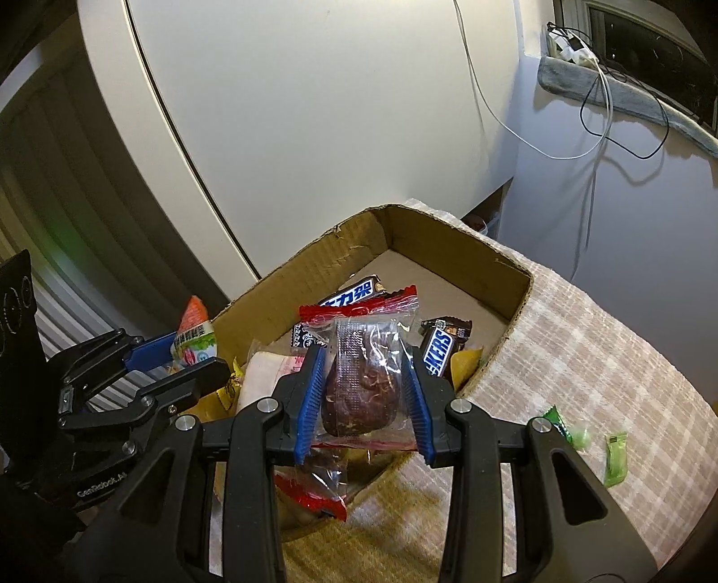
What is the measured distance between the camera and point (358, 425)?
0.099 meters

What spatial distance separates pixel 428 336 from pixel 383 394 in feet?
0.368

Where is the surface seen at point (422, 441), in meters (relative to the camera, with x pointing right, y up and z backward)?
(0.019, -0.048, -0.071)

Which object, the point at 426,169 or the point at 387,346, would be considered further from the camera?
the point at 426,169

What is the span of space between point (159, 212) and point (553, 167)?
706 mm

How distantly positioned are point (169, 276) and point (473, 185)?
1.795 ft

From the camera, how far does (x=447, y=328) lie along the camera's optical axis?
202 mm

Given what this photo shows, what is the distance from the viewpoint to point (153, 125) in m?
0.137

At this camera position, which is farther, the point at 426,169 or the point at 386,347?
the point at 426,169

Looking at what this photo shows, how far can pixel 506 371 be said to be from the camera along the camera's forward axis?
0.192 m

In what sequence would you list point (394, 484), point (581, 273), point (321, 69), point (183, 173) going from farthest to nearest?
point (581, 273)
point (321, 69)
point (183, 173)
point (394, 484)

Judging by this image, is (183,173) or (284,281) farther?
(284,281)

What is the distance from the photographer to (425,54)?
0.829 feet

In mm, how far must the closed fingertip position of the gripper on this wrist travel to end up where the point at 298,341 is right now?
118

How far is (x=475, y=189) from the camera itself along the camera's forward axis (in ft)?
1.613

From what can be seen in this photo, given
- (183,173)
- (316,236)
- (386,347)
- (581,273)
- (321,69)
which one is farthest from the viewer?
(581,273)

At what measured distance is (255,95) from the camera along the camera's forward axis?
18.4 centimetres

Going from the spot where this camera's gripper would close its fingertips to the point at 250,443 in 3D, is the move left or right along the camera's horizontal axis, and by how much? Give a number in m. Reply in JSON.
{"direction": "left", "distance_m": 0.030}

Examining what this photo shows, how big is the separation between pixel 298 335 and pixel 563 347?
0.238 m

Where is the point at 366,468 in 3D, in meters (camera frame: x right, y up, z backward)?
(0.005, -0.131, -0.162)

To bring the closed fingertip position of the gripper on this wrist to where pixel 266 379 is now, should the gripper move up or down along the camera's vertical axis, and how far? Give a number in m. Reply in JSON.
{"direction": "down", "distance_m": 0.036}

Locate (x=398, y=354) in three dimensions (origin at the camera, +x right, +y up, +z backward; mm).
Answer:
(15, -28, -104)

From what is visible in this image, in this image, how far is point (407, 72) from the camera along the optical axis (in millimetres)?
259

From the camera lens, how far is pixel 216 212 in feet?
0.723

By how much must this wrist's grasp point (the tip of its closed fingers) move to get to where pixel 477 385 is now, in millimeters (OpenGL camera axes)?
(90, -45, -62)

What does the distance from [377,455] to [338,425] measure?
0.313 feet

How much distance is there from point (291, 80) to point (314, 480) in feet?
0.971
